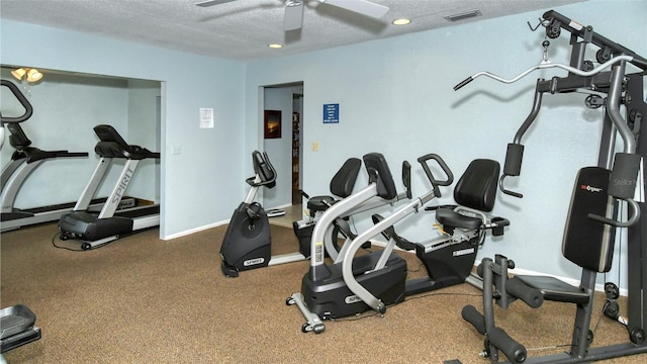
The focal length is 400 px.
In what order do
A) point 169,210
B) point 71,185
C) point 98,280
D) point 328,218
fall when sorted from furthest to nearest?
point 71,185 > point 169,210 > point 98,280 > point 328,218

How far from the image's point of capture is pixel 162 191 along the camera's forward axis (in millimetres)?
5090

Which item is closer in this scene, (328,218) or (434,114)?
(328,218)

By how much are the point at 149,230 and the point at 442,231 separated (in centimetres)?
398

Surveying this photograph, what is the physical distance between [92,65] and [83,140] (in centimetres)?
258

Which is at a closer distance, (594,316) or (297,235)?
(594,316)

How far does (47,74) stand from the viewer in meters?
5.86

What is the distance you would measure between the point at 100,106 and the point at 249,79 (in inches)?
104

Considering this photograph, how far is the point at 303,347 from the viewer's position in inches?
99.7

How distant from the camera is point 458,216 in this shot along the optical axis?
3311mm

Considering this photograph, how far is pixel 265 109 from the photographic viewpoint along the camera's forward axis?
634cm

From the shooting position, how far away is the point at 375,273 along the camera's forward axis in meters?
2.96

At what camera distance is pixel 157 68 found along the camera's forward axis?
15.9 feet

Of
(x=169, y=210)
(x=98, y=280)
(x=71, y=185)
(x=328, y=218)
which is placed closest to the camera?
(x=328, y=218)

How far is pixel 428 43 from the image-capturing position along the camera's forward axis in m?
4.17

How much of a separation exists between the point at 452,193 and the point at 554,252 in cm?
105

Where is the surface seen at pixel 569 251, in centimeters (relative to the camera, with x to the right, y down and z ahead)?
(146, 41, 236)

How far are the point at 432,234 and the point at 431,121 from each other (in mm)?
1202

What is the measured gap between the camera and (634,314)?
2.53 m

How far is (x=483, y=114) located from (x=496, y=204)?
2.91 feet

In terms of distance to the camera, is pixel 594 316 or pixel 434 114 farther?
pixel 434 114

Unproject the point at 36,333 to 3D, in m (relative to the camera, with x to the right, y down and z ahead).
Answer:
(-1.53, 0.80, 2.12)

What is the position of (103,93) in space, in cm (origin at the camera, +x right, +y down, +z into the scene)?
(-361, -145, 655)
